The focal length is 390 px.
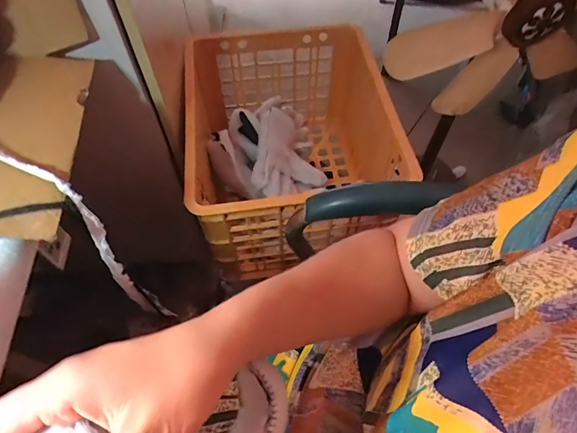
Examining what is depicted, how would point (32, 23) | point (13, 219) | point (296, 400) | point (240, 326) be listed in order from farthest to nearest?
point (32, 23), point (296, 400), point (13, 219), point (240, 326)

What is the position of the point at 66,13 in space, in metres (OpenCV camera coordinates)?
(-0.251, -0.229, 0.442)

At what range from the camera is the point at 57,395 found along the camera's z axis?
178 mm

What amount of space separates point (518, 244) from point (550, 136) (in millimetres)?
1163

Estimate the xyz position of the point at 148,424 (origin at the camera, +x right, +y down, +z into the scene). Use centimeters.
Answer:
(-6.4, 9.5, 17.9)

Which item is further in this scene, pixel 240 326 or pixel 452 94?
pixel 452 94

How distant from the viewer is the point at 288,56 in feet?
2.86

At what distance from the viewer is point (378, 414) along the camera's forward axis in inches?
12.33

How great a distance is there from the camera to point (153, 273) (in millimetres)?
1089

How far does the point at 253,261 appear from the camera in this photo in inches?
31.13

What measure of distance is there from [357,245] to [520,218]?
12.8 cm

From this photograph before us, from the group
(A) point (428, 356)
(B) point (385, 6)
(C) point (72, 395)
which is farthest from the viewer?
(B) point (385, 6)

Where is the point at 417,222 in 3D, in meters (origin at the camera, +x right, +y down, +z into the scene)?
(0.108, 0.005, 0.327)

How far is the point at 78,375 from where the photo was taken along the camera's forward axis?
182 mm

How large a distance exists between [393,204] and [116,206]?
76.9cm

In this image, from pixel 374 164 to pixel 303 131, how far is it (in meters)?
0.26

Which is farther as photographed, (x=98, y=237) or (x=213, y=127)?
(x=213, y=127)

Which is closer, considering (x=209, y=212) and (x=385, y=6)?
(x=209, y=212)

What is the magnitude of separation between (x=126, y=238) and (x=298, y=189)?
18.92 inches

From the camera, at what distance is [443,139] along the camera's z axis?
1.12 m

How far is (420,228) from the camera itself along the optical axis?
1.033 ft

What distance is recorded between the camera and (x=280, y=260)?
2.578 feet

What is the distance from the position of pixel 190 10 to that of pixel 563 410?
128.6cm
